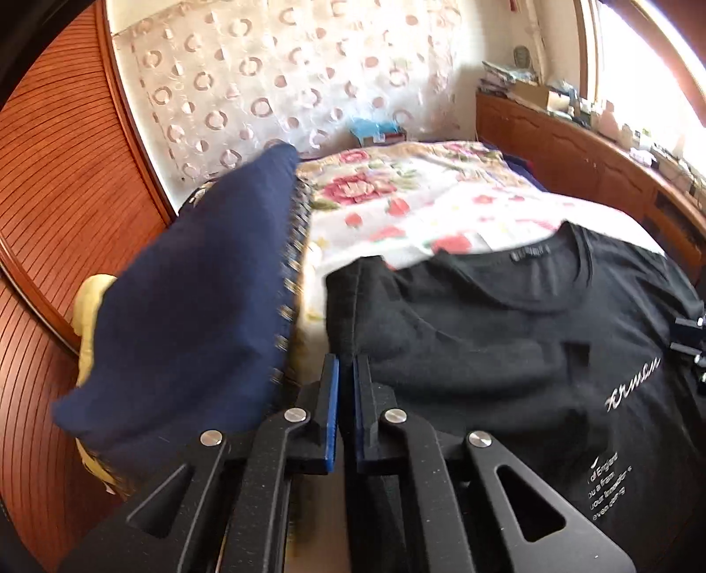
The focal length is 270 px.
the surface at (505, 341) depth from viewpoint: 170 mm
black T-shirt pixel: (486, 344)
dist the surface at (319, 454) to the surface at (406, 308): 134 mm
